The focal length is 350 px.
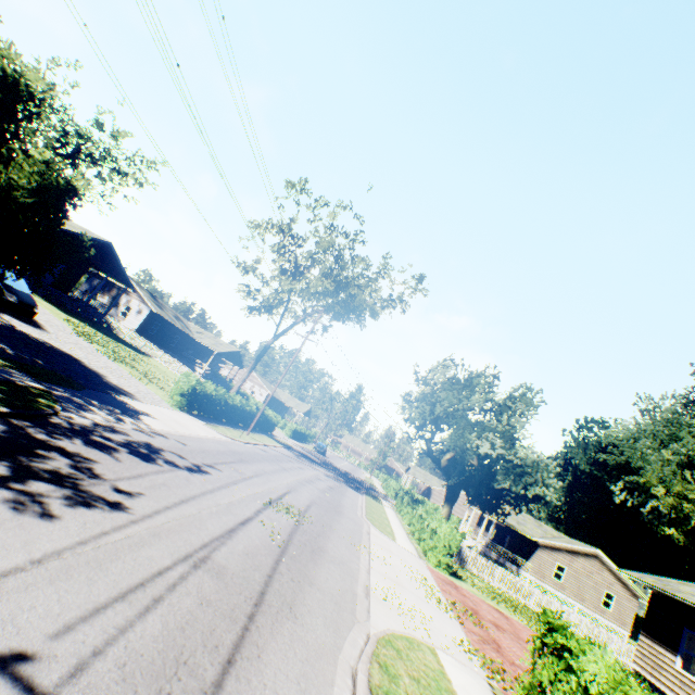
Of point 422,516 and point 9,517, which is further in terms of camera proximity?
point 422,516

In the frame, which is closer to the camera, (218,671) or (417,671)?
(218,671)

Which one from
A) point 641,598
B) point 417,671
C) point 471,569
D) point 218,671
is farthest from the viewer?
point 641,598

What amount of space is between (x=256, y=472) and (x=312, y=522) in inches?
169

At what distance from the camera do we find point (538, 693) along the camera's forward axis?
7.53 m

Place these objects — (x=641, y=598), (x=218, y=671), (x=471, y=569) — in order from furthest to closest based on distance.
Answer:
(x=641, y=598)
(x=471, y=569)
(x=218, y=671)

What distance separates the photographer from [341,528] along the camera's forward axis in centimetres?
1484

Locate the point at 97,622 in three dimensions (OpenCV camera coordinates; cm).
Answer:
(-285, 313, 395)

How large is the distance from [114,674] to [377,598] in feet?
24.3

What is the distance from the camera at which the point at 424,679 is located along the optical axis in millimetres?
6500

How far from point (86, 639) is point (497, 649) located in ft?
39.9

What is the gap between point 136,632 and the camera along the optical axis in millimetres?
4117

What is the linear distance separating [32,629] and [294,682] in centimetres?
329

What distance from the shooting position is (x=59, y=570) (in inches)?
172

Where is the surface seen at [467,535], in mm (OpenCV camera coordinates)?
(14622, 22958, 42344)

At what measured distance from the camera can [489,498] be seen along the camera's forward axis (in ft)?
84.4

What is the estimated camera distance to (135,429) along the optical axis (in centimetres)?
1201

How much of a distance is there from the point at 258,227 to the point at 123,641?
3031 cm

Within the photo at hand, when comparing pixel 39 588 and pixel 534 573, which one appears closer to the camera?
pixel 39 588

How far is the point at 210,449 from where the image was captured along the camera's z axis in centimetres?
1552

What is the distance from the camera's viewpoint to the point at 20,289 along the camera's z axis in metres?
17.3

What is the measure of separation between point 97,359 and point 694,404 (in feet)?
248

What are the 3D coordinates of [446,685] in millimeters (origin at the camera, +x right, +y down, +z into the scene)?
(1927, 6559, 6738)
